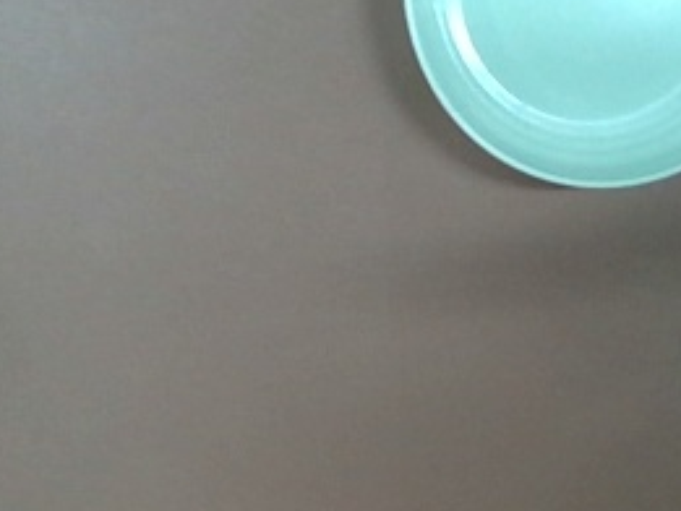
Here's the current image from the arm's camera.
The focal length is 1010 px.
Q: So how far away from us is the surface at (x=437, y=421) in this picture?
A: about 0.544 m
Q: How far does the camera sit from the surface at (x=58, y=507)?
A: about 0.545 m
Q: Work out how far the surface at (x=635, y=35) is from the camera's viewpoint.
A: about 0.502 m
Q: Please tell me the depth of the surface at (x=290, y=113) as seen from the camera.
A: about 0.507 m
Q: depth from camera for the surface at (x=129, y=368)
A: about 0.530 m
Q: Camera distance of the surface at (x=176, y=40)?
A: about 0.497 m
